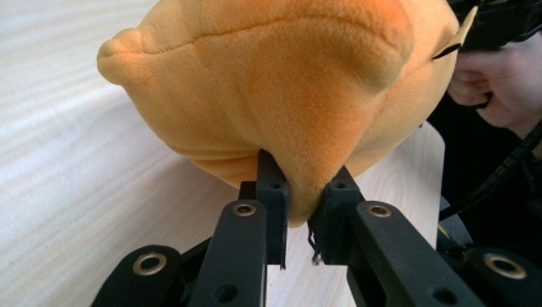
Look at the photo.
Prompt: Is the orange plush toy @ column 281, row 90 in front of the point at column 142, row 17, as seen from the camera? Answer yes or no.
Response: Yes.

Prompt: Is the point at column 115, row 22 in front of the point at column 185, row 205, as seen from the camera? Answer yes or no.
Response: No.

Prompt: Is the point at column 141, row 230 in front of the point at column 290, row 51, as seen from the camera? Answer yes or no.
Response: No.

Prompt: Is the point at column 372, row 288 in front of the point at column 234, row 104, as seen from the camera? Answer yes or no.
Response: Yes.

